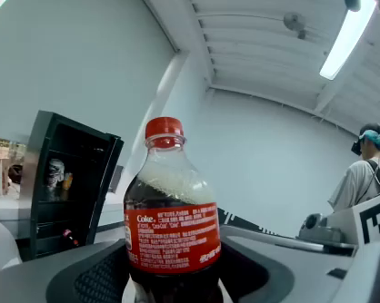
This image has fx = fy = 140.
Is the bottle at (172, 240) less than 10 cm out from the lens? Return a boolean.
true
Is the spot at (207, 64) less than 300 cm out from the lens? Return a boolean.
true
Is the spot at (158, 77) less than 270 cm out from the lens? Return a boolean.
true
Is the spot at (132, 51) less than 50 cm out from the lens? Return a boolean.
false
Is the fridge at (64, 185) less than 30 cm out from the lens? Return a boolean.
false
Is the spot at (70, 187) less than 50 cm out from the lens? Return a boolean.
false
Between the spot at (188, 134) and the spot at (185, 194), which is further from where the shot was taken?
the spot at (188, 134)
